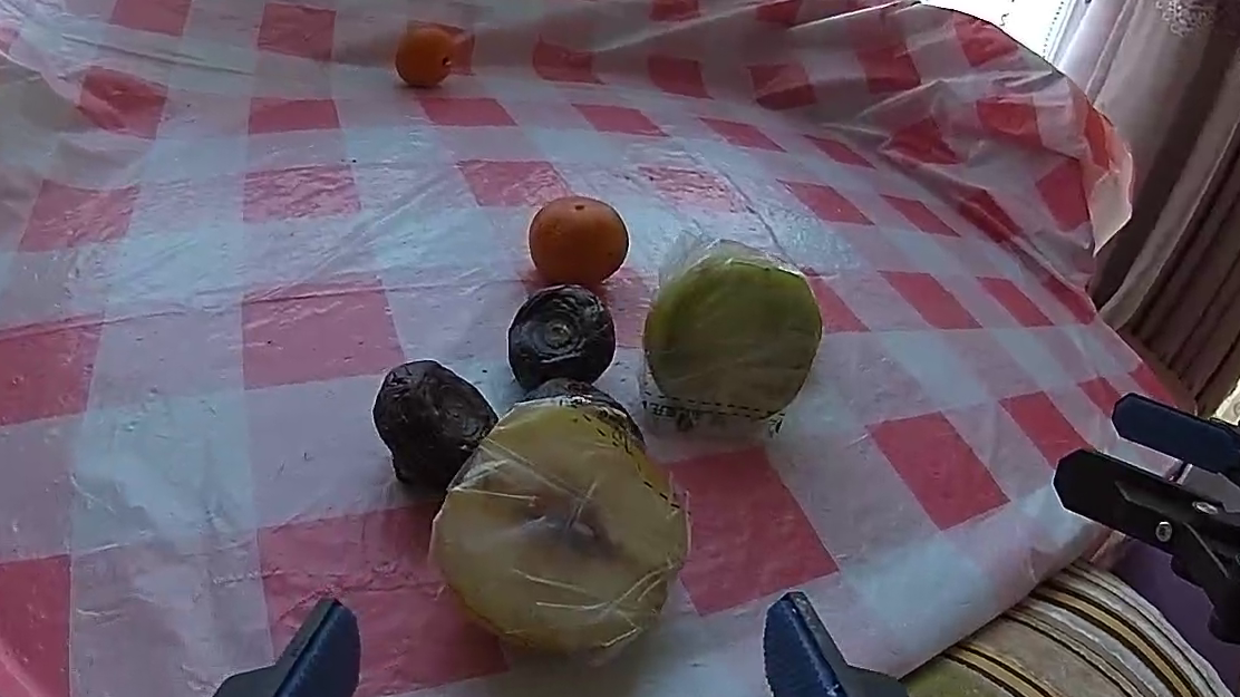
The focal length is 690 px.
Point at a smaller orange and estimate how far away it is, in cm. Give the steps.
Position in the image: (575, 240)
Edges: (529, 240), (628, 240)
Size in the image = 628 − 529 = 99 px
Physical size ≈ 4.1 cm
Distance from the camera = focal length × physical size / size in the image = 690 × 4.1 / 99 = 28.6 cm
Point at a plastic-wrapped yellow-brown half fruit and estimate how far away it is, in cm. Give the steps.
Position in the image: (563, 532)
Edges: (467, 465), (664, 602)
Size in the image = √((664 − 467)² + (602 − 465)²) = 240 px
Physical size ≈ 5.9 cm
Distance from the camera = focal length × physical size / size in the image = 690 × 5.9 / 240 = 17.0 cm
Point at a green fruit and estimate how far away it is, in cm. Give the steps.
Position in the image: (730, 341)
Edges: (699, 408), (767, 256)
Size in the image = √((767 − 699)² + (408 − 256)²) = 167 px
Physical size ≈ 5.6 cm
Distance from the camera = focal length × physical size / size in the image = 690 × 5.6 / 167 = 23.1 cm
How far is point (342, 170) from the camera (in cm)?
32.3
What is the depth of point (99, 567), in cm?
15.3
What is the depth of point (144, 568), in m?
0.16
